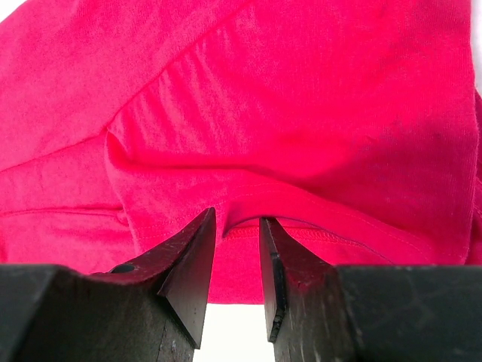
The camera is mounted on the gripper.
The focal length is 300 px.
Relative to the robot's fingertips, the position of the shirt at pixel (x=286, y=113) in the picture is higher.
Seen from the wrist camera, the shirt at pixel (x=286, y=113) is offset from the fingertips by 1.0 inches to the right.
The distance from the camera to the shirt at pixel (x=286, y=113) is 6.0 inches.
